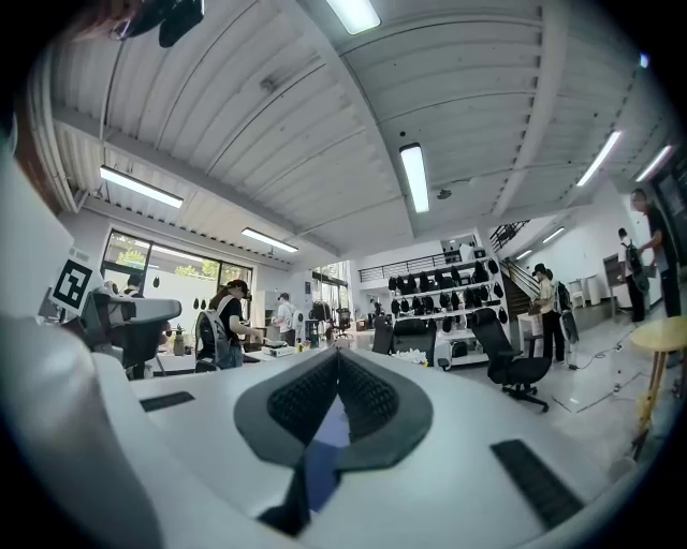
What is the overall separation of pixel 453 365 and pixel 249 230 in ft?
13.494

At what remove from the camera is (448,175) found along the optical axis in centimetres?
187.0

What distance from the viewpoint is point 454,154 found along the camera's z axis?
5.013ft

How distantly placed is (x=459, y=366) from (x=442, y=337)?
2.451 feet

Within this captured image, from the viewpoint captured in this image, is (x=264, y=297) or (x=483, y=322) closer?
(x=483, y=322)

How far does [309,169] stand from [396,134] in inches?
42.74

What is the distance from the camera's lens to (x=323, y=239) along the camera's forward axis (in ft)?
12.134

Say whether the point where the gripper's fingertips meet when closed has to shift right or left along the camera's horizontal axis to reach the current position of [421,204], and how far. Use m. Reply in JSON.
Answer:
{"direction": "right", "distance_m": 1.092}

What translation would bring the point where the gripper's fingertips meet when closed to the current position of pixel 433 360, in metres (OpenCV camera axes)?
(0.938, 0.868, 1.289)

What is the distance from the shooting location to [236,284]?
4.884 feet

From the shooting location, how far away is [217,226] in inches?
107.18

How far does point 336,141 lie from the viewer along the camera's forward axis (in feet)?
4.746

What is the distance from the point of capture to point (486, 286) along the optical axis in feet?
7.392

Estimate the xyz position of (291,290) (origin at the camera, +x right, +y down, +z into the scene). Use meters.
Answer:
(-1.612, 0.631, 5.068)

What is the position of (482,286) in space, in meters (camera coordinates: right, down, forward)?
(2.411, 0.280, 2.255)

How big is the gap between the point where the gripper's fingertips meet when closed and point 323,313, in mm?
5556

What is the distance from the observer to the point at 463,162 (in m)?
1.612

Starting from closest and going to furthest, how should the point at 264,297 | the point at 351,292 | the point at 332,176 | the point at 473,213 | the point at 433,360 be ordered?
1. the point at 433,360
2. the point at 332,176
3. the point at 473,213
4. the point at 264,297
5. the point at 351,292

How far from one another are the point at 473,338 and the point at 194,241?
20.441 ft

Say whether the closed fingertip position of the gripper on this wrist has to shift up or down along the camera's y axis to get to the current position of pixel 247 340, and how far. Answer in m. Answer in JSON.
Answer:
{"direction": "down", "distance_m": 1.426}

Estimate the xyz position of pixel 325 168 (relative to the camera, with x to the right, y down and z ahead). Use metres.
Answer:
(-0.194, -1.259, 1.810)

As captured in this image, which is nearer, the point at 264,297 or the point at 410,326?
the point at 410,326

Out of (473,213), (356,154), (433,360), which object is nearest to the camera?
(433,360)

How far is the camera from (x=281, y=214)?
2.662 metres

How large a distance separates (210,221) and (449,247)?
32.356ft

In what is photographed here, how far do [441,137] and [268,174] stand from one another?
2.102 m

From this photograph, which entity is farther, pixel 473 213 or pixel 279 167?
pixel 473 213
